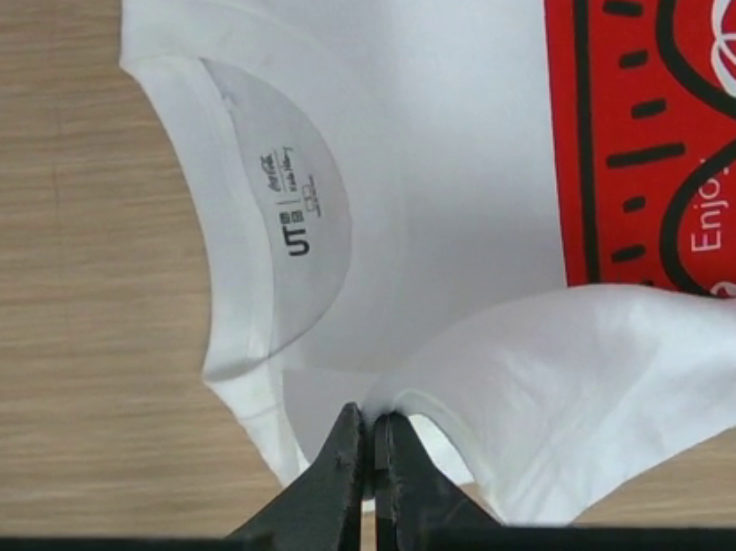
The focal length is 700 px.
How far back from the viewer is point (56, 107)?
0.310 metres

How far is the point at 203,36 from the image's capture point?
0.299m

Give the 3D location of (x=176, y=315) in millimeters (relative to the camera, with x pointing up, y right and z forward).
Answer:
(-19, -91, 334)

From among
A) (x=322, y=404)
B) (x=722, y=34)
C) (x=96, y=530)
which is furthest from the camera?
(x=96, y=530)

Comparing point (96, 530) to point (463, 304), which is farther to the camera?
point (96, 530)

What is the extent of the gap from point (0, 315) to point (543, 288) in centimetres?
25.8

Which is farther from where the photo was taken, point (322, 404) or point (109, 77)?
point (322, 404)

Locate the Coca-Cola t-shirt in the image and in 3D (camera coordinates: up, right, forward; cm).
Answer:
[406, 61], at (8.9, 1.6, 29.9)

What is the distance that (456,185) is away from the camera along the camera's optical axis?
1.024 ft

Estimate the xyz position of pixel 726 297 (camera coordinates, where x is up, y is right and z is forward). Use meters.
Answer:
(-0.010, 0.168, 0.321)

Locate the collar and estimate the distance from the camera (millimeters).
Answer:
[274,196], 317 millimeters

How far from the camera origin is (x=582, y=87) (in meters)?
0.298

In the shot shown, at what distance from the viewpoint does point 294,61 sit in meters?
0.301

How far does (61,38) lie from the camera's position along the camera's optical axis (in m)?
0.302

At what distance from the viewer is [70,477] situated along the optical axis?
361mm

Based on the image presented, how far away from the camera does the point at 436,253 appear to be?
0.321 m

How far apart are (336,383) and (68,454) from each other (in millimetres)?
146

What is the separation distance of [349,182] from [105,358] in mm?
147

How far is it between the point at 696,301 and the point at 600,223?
54mm
